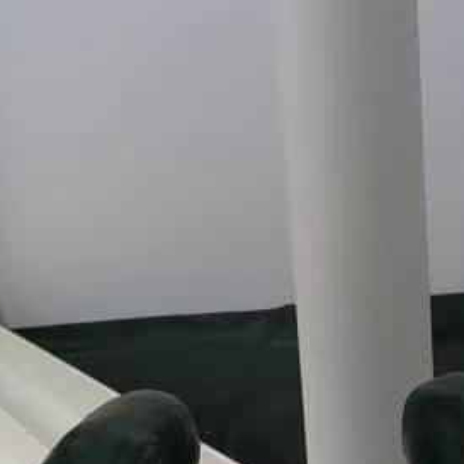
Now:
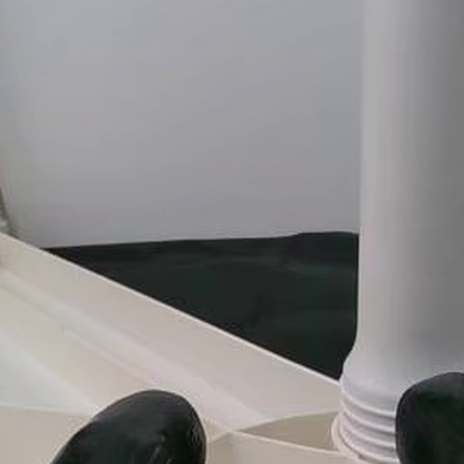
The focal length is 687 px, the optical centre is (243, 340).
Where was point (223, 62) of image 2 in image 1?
[202, 139]
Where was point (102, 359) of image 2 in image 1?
hidden
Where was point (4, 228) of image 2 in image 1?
out of view
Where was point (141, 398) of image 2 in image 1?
on the gripper
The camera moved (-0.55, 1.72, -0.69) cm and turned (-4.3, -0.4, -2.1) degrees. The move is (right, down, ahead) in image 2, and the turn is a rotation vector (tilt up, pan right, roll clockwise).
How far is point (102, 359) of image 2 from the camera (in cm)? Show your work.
Match in image 1: hidden, so can't triangulate
Depth ≈ 29.4 cm
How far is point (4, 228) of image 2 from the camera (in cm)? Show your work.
Match in image 1: out of view, so can't triangulate
Depth ≈ 53.0 cm
